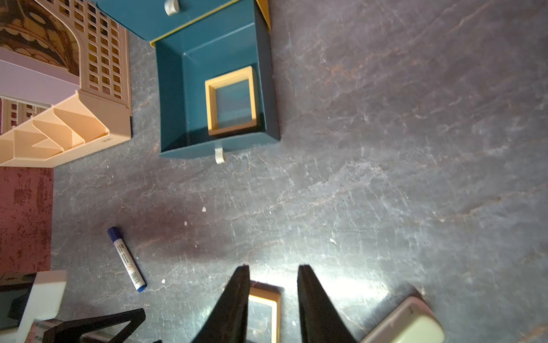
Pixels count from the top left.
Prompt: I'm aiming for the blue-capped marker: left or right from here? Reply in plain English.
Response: Relative to my fingers, the blue-capped marker is on my left.

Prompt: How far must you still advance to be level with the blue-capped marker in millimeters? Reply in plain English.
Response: Only counting the approach direction, the blue-capped marker is forward of the fingertip plane by 205 mm.

